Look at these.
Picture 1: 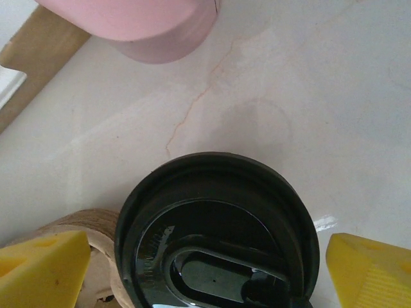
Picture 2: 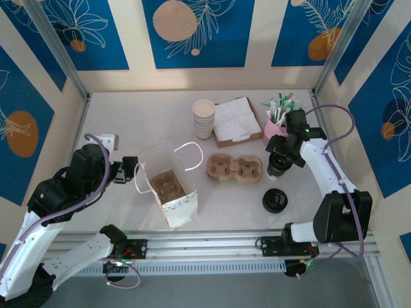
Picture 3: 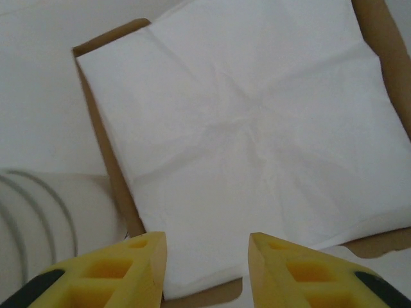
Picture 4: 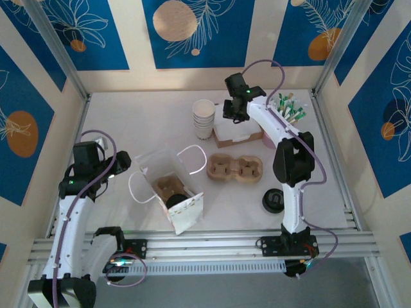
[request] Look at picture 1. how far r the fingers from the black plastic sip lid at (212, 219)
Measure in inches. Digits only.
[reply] 0.4
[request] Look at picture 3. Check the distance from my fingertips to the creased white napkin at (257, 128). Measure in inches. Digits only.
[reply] 4.2
